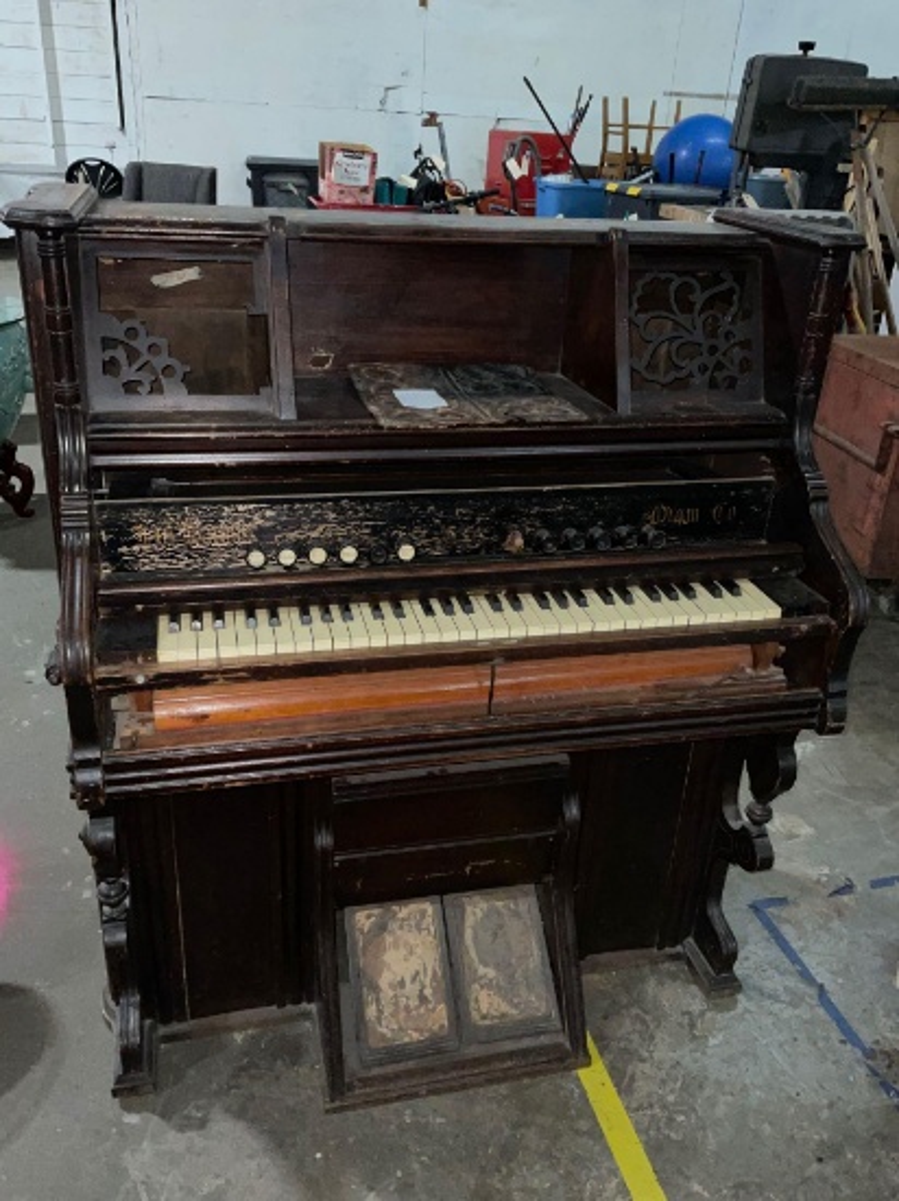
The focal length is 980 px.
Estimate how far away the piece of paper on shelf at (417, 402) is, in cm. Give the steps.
Edge pixels: (397, 400), (446, 400)
True size ≈ 9.4 cm
Size in the image = 446 − 397 = 49 px
Depth = focal length × true size / size in the image = 980 × 9.4 / 49 = 188.0 cm
